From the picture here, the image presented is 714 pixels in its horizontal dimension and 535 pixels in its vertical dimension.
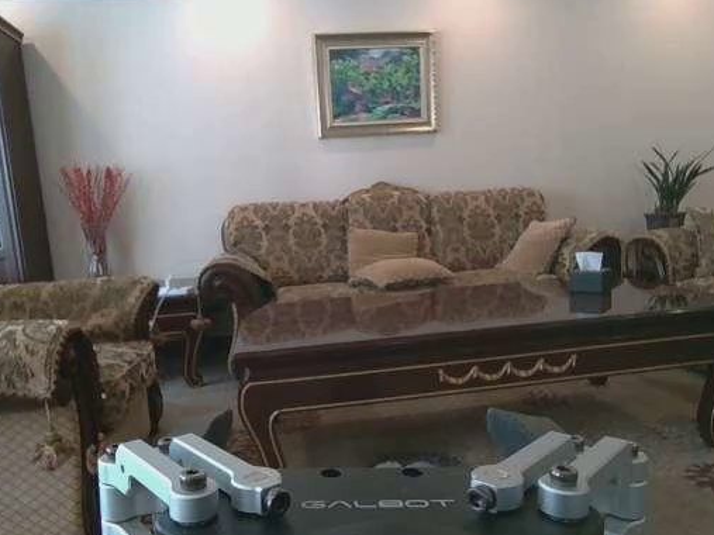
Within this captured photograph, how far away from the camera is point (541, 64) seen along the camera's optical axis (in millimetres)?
3952

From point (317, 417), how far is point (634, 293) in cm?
137.2

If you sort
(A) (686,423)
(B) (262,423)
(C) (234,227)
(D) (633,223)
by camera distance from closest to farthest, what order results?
(B) (262,423) → (A) (686,423) → (C) (234,227) → (D) (633,223)

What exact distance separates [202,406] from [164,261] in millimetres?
1452

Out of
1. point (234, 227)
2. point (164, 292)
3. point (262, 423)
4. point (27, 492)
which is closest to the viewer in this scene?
point (27, 492)

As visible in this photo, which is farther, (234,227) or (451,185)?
(451,185)

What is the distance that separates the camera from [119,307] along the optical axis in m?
2.14

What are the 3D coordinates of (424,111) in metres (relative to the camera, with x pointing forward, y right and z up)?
(3.843, 0.454, 1.052)

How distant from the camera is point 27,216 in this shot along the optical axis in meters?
3.21

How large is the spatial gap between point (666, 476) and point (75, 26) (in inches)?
152.98

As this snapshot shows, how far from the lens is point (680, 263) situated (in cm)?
279.0

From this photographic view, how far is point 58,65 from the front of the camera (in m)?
3.44

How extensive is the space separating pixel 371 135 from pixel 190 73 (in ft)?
4.07

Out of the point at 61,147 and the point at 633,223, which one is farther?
the point at 633,223

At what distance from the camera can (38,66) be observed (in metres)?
3.43

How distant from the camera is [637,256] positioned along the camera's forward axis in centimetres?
303.8

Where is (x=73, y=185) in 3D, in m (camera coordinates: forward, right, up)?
(3.295, -1.715, 0.499)

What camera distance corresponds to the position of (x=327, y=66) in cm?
370.7

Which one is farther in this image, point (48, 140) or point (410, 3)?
point (410, 3)

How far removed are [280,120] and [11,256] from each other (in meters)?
1.84

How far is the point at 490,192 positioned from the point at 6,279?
297.1cm

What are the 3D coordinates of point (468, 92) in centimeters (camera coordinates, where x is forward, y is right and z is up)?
(388.7, 75.6, 119.5)

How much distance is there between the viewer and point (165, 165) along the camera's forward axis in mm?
3606
